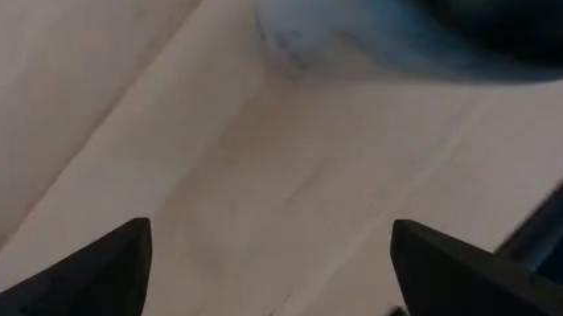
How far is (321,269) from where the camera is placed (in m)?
0.232

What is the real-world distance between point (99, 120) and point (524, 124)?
0.217 metres

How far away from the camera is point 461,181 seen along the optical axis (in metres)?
0.236

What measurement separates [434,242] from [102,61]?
168 mm

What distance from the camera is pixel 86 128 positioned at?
0.200 m

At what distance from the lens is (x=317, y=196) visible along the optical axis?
0.224 metres

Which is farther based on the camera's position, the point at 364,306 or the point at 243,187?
the point at 364,306

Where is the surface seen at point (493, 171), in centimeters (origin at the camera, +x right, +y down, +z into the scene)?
(11.2, 0.7, 23.8)

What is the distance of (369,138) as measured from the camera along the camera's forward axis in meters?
0.223

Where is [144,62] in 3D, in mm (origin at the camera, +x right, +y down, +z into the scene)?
(-65, -45, 199)

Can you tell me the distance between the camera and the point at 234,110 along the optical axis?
0.210 m

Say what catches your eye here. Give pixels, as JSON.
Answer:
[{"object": "can", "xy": [411, 4]}]

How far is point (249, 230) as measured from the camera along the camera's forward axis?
221 millimetres

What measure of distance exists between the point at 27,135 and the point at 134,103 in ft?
0.177

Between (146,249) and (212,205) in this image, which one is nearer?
(146,249)

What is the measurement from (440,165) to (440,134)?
1.7 centimetres

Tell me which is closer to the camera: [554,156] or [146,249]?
[146,249]

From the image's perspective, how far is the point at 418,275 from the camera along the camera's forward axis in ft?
0.322
